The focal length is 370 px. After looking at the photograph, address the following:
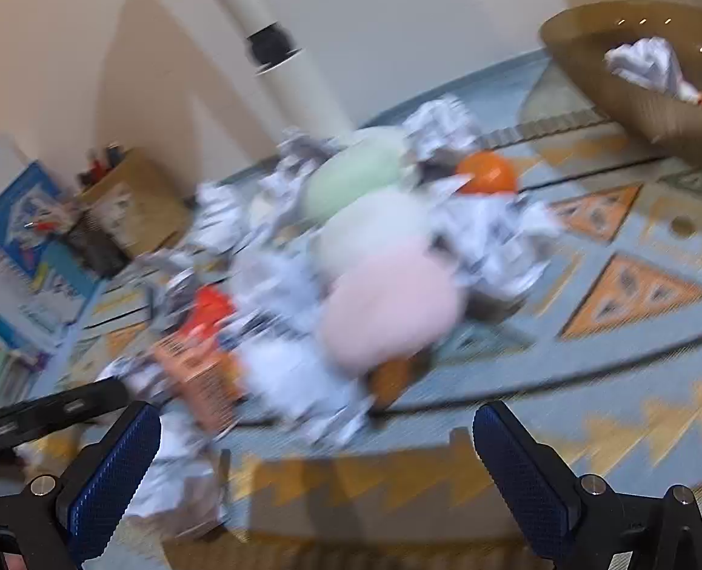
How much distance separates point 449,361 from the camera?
160mm

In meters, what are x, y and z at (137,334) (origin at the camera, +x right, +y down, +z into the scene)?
(-0.193, 0.045, 0.298)

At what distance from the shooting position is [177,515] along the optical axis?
0.16 metres

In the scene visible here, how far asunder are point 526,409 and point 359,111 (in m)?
0.31

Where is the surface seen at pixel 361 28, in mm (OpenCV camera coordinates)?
(15, -229, 279)

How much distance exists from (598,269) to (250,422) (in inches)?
7.52

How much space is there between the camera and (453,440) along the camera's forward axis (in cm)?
13.5

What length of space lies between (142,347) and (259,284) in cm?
17.2

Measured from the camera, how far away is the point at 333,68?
309 millimetres

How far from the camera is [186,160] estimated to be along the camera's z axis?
385mm

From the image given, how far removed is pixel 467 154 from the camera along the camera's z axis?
23.5cm

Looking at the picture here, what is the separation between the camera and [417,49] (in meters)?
0.29

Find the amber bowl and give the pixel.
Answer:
(686, 110)

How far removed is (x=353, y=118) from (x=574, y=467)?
34.2 centimetres

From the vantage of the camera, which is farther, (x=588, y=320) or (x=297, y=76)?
(x=297, y=76)

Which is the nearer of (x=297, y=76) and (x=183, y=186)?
(x=297, y=76)

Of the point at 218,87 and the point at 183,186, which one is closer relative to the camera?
the point at 218,87

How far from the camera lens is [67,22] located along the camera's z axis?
0.779 feet

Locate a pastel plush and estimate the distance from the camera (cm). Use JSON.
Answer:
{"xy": [383, 255], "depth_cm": 12.7}
